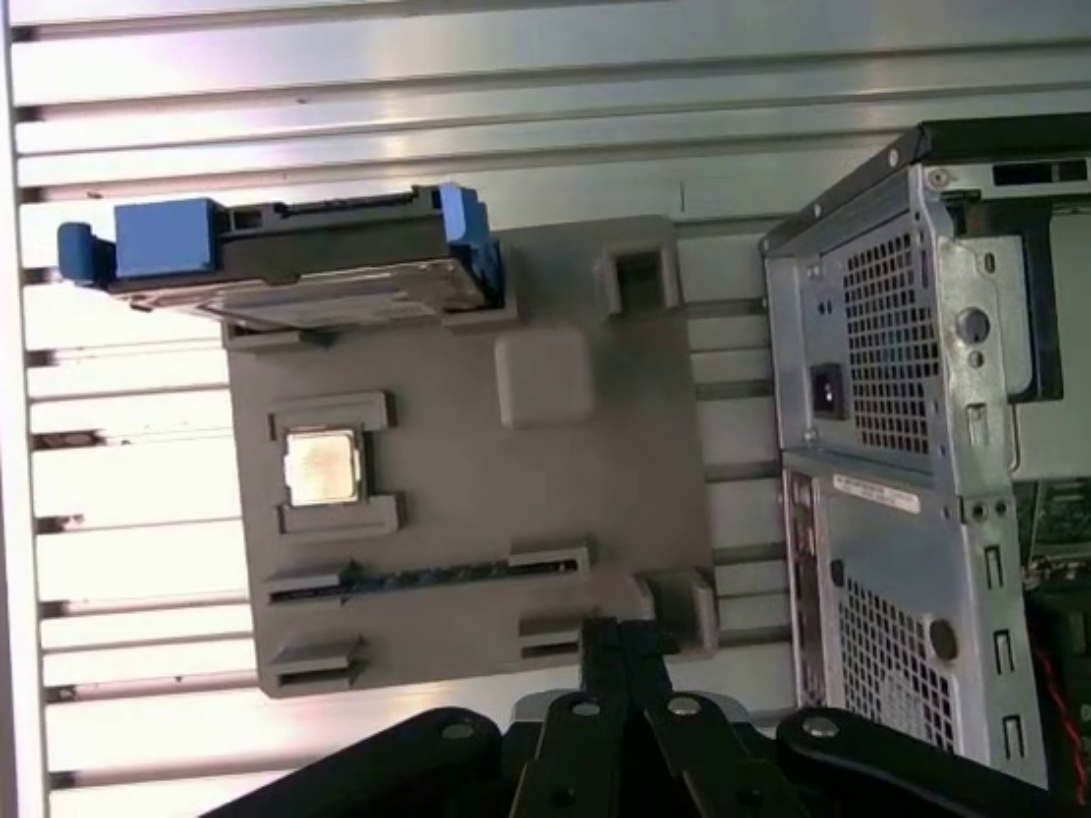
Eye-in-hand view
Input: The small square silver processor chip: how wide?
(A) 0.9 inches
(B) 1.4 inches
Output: (B)
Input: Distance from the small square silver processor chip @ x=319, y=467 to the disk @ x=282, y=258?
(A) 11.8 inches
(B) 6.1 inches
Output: (B)
